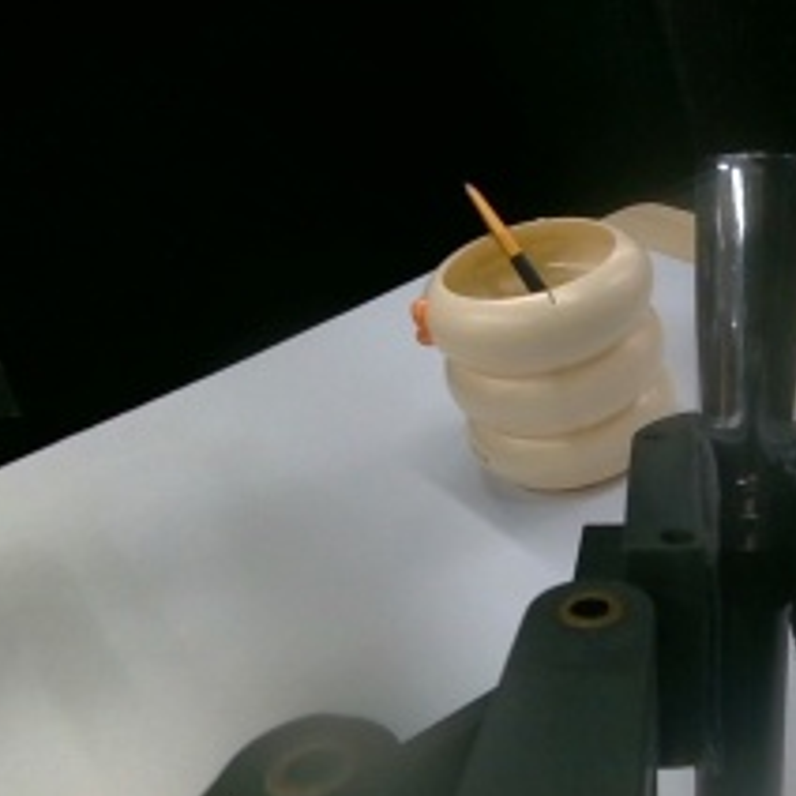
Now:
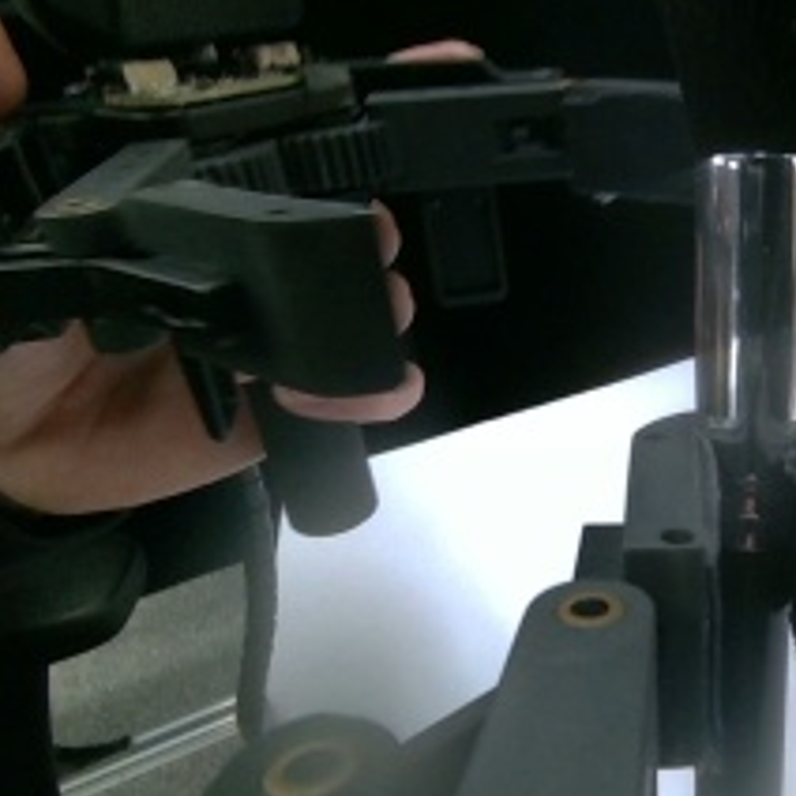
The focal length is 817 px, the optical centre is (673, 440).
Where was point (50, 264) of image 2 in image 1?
moved
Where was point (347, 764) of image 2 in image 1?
on the gripper
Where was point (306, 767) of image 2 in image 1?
on the gripper
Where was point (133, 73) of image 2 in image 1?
out of view
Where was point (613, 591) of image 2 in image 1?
on the gripper
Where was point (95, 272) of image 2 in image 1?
moved
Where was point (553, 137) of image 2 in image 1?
out of view
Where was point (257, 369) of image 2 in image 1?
moved
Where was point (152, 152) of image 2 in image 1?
out of view
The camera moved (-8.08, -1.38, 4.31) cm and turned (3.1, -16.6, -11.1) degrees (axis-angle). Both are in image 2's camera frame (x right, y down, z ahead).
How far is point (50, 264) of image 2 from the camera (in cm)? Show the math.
Same point in image 1: it moved, so can't triangulate
Depth ≈ 10.6 cm
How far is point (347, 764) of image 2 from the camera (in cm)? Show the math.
Same point in image 1: it moves with the camera, so can't triangulate
Depth ≈ 5.3 cm
